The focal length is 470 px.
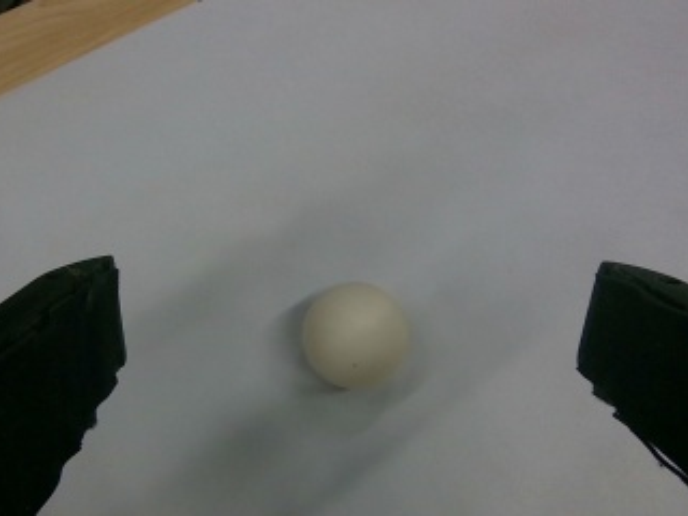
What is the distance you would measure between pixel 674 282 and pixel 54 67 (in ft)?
1.10

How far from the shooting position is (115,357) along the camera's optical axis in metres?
0.08

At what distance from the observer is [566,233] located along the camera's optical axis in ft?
0.74

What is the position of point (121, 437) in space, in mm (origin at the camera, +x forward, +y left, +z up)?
(178, 88, -71)

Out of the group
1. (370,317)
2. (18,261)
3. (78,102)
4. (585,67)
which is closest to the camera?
(370,317)

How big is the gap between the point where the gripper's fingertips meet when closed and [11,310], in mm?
70

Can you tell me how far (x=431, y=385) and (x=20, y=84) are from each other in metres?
0.30

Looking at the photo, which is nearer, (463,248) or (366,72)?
(463,248)

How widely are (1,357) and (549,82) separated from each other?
0.921 ft

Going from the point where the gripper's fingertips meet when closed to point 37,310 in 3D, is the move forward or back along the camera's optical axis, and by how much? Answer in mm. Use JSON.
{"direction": "back", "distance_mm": 49}

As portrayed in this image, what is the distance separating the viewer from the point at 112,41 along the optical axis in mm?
266

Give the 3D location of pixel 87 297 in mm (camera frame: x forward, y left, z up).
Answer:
(73, 42, -6)

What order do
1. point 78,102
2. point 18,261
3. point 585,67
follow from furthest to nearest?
point 585,67
point 78,102
point 18,261

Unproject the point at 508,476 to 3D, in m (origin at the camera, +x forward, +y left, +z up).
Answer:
(0.180, -0.062, -0.082)

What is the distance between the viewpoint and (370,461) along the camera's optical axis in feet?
0.59

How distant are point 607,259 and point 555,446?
0.09 metres

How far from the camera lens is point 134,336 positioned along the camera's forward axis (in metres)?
0.20

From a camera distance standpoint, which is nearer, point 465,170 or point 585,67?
point 465,170

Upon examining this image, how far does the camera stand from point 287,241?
217 millimetres

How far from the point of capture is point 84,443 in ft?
0.58

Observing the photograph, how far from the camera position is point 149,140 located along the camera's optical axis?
23.7 cm

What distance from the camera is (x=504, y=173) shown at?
0.778 ft

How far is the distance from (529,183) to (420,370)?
0.11 m

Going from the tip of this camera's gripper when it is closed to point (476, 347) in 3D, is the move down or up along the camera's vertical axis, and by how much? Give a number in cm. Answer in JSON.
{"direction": "down", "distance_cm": 3.0}

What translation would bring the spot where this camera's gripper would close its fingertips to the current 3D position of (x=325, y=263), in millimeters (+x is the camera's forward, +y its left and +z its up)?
(99, 9, 5)

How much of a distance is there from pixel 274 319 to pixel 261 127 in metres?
0.10

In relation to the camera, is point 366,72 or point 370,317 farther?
point 366,72
